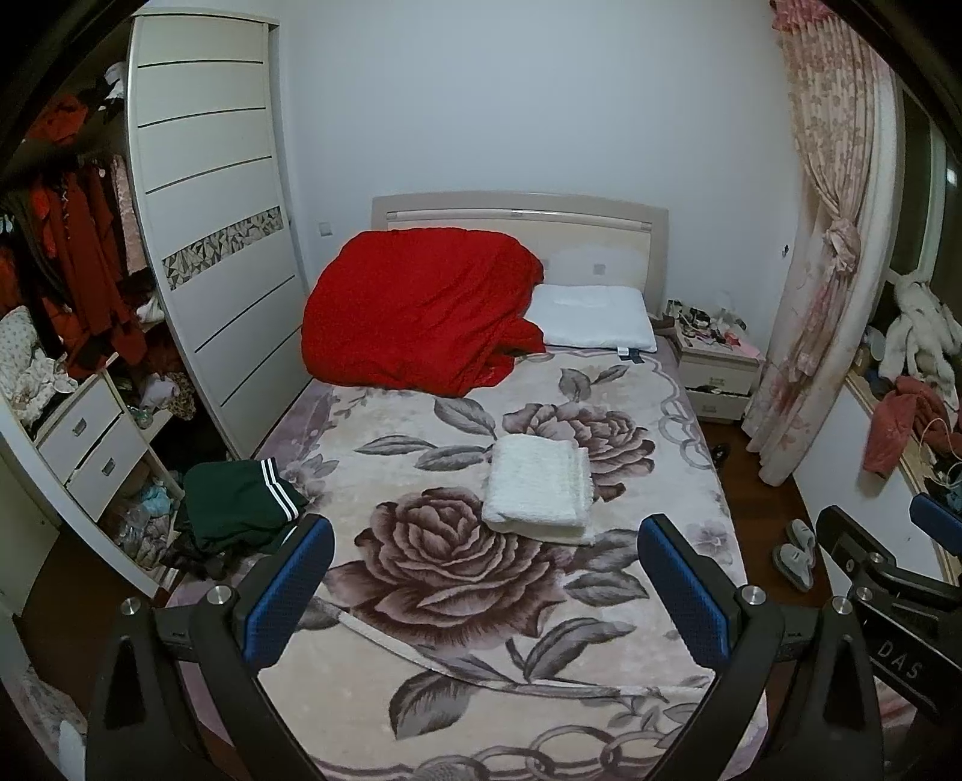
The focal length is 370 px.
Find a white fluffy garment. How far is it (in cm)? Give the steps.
Position in the image: (539, 483)
Edges: (488, 480), (592, 496)
Size in pixels = sqrt((592 - 488)^2 + (496 - 480)^2) = 105 px
Actual size ≈ 24.3 cm
Depth = focal length * actual size / size in pixels = 370 * 24.3 / 105 = 85.6 cm
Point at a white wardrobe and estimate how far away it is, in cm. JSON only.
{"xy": [235, 207], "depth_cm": 120.1}
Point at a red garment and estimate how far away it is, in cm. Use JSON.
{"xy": [419, 307], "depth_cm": 123.3}
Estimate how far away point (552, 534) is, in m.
0.789
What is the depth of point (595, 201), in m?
1.374
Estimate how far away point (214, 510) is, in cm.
68.4
